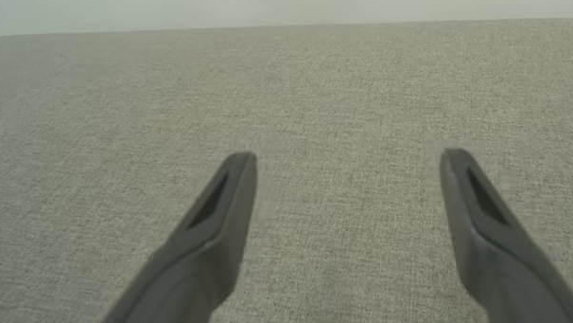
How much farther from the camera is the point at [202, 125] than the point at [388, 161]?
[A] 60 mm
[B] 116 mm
[A]
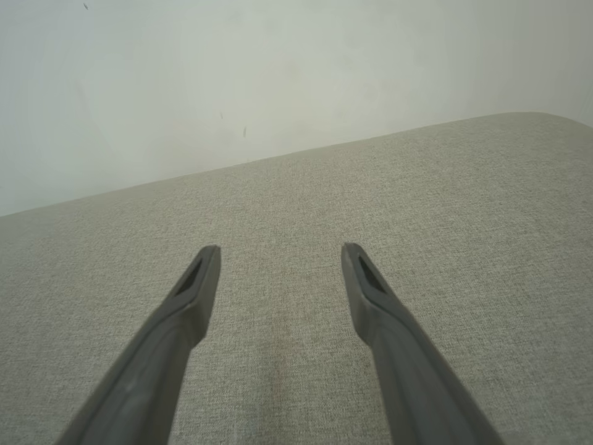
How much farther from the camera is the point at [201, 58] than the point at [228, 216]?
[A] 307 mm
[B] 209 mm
[B]
